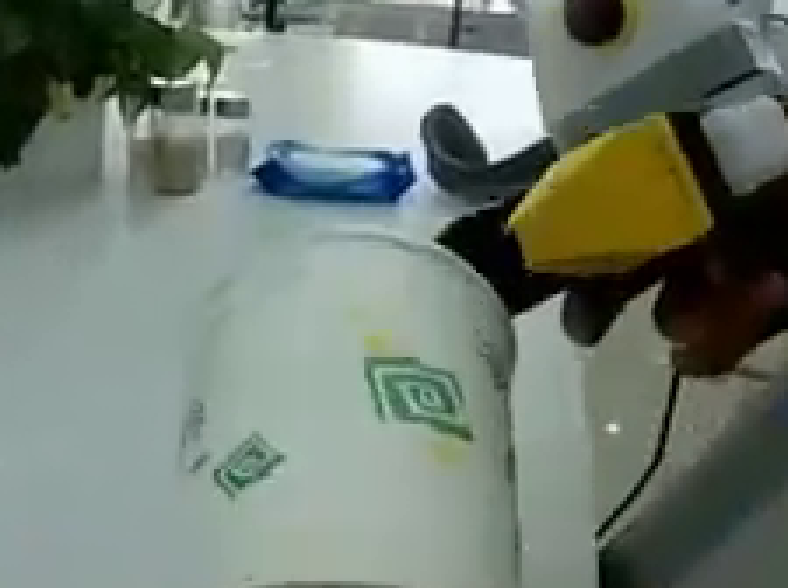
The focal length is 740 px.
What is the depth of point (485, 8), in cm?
325.6
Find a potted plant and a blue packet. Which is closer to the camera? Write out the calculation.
Potted plant: pixel (8, 36), depth ≈ 63.7 cm
Blue packet: pixel (295, 169), depth ≈ 81.5 cm
Depths: 63.7 < 81.5
Closer: potted plant
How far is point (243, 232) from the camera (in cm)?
72.6
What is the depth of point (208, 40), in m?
0.804
